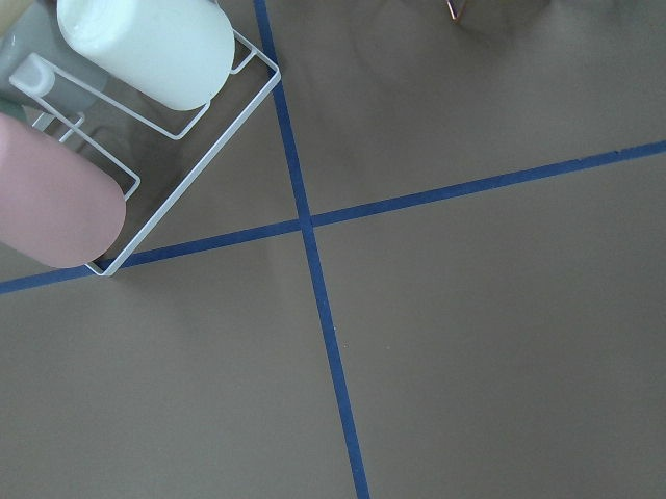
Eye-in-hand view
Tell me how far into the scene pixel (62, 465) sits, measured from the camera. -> That's 397 millimeters.
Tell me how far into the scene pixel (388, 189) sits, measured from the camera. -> That's 404 millimeters.
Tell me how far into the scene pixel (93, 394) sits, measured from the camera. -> That's 400 millimeters.
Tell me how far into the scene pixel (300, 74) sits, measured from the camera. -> That's 412 millimeters.
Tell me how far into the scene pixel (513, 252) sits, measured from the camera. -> That's 399 millimeters.
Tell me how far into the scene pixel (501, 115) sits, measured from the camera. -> That's 405 millimeters.
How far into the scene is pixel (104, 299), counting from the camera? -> Approximately 404 millimeters.
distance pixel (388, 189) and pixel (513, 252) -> Somewhere around 115 millimeters.
